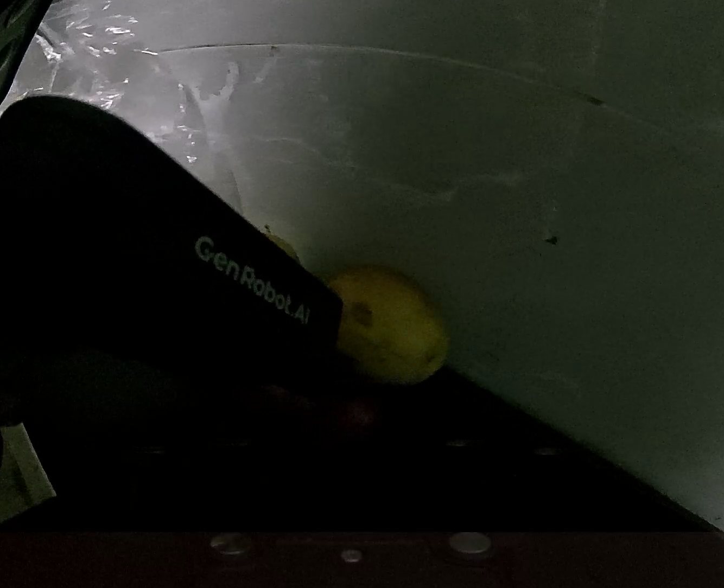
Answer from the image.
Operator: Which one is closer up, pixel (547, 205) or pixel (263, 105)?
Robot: pixel (547, 205)
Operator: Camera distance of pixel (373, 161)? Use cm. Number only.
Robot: 17.7
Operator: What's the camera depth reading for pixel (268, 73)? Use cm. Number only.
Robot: 18.6
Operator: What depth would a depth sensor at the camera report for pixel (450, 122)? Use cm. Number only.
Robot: 14.4
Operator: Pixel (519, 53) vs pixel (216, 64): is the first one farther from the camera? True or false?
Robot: false
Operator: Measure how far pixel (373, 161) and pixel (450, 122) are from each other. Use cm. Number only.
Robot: 4.4
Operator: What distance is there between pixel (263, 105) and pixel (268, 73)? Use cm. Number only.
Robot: 1.9
